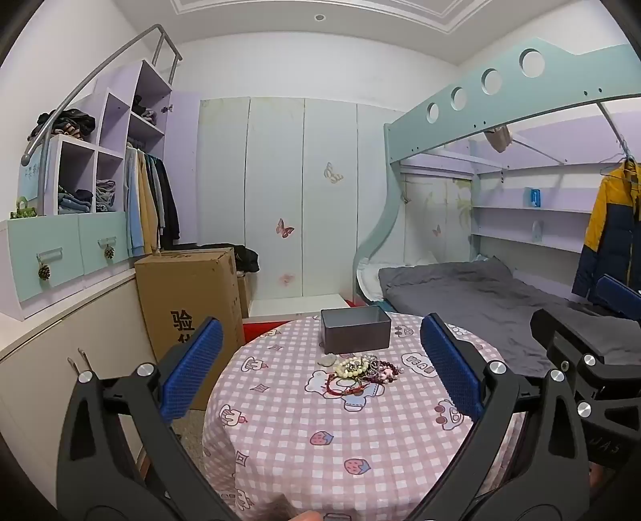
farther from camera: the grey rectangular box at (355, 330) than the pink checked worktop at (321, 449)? Yes.
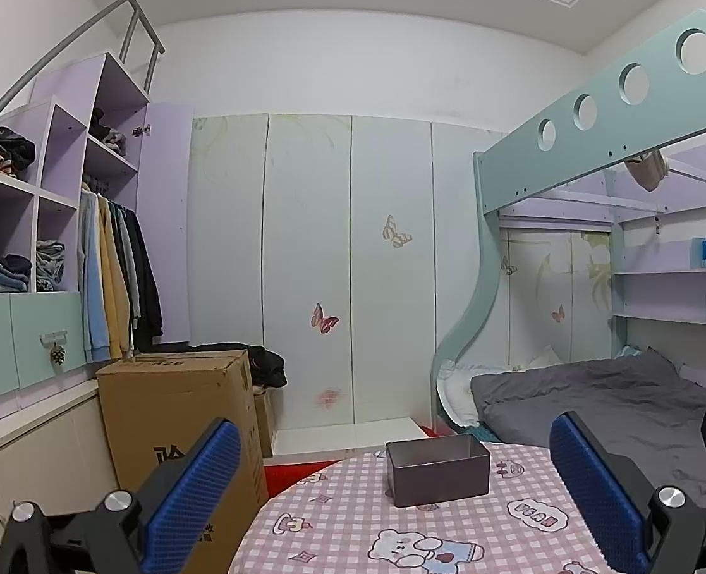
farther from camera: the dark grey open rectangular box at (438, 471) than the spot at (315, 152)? No.
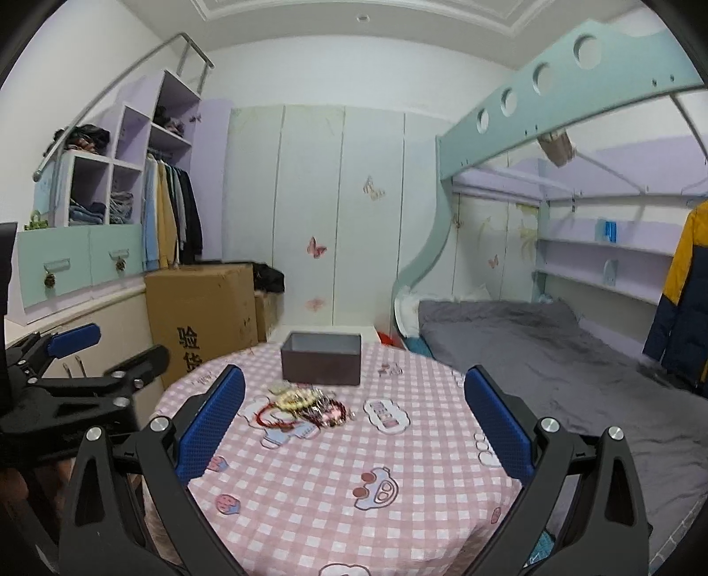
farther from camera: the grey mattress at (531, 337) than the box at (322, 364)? Yes.
